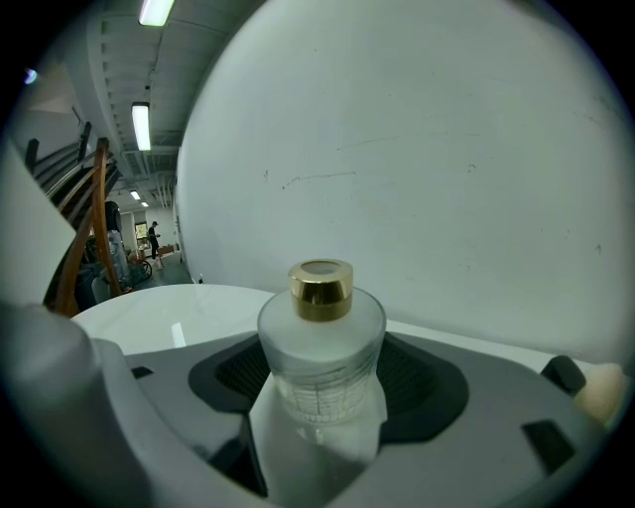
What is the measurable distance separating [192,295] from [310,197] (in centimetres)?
29.8

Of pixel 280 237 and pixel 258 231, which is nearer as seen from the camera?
pixel 280 237

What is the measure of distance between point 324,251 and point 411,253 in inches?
4.64

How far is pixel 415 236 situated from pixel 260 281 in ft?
1.180

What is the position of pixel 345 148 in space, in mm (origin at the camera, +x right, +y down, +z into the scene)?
(33, -137, 166)

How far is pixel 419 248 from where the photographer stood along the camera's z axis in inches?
5.60

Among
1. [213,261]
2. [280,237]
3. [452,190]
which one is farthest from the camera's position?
[213,261]

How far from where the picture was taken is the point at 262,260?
346mm

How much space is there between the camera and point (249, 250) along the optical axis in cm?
38.1

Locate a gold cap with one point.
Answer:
(319, 291)

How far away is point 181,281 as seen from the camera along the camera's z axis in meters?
2.296

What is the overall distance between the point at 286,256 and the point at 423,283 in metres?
0.228

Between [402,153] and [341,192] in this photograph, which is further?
[341,192]

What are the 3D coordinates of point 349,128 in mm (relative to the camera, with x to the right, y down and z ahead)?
(38, -162, 155)

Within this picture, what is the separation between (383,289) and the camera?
176 millimetres

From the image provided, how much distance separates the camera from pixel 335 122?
163 millimetres

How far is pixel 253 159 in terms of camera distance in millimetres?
295

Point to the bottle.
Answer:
[319, 361]

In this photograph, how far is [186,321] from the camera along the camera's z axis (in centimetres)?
17.4
